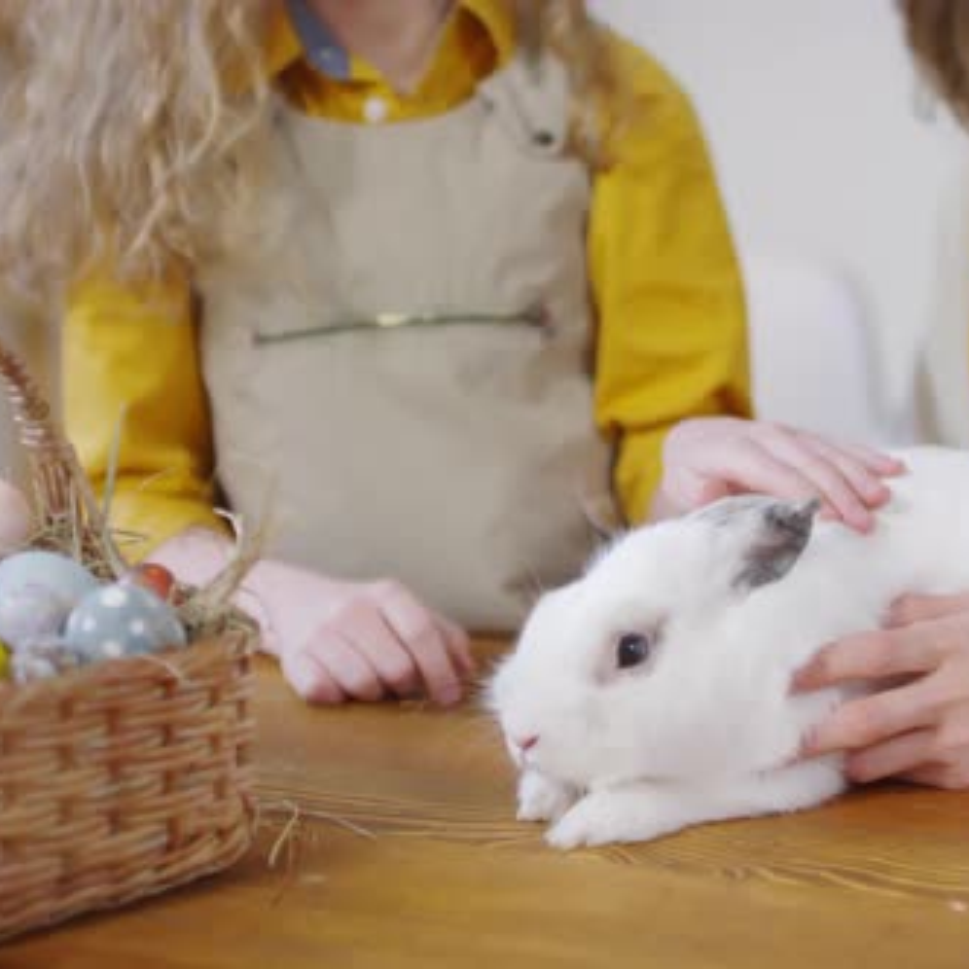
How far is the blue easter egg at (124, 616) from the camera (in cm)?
76.7
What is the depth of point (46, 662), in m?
0.756
